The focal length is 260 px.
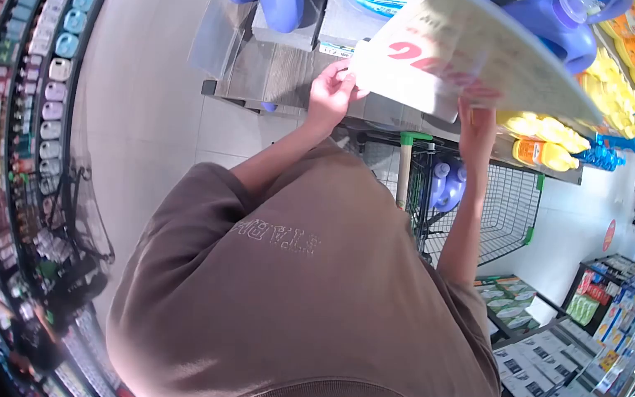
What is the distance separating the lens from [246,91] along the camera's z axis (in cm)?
58.9

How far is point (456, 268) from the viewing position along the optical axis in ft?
1.262

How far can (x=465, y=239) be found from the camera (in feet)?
1.239

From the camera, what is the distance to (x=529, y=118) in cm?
43.6

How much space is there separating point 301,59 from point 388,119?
275mm

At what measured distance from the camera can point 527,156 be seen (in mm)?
575

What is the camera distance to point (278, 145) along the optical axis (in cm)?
36.5

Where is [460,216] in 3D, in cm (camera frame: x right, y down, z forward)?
(24.3, 3.5, 38.6)

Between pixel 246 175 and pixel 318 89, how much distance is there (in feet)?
0.551

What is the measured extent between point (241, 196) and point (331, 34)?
0.321m

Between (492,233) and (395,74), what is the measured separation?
3.412 ft

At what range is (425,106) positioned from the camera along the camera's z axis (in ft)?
1.318

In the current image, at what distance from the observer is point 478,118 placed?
1.070ft

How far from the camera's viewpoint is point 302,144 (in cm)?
37.2

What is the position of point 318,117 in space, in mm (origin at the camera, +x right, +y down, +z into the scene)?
(0, -116, 356)

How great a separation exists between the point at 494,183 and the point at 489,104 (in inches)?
38.92

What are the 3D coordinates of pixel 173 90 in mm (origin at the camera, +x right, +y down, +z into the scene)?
(-829, -580, 1176)
